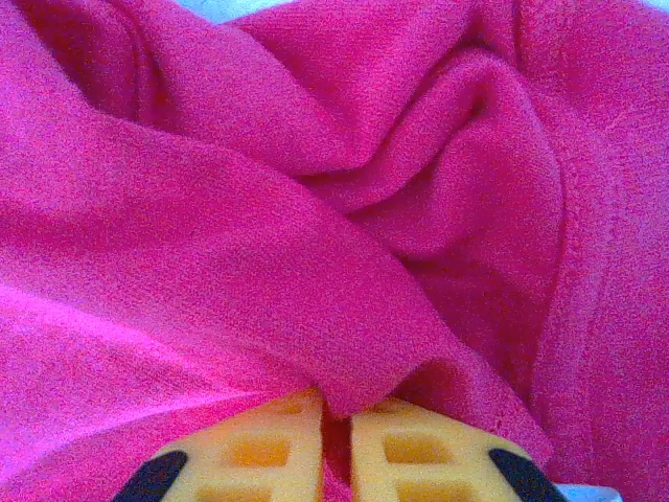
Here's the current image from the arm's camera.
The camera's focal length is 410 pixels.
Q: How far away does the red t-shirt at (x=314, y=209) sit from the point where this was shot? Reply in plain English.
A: It's about 7.5 cm away.
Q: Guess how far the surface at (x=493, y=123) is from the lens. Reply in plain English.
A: Maybe 7.8 cm.
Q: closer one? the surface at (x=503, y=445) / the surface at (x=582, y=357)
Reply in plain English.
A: Going with the surface at (x=503, y=445).
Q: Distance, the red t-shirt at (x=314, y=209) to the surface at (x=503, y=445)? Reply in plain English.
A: The distance is about 5.0 cm.
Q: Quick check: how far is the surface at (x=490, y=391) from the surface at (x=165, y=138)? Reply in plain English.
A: Just about 7.9 cm.
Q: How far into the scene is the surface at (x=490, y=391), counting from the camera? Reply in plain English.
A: Somewhere near 8.4 cm.
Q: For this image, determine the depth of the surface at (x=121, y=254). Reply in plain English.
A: Its depth is about 7.4 cm.
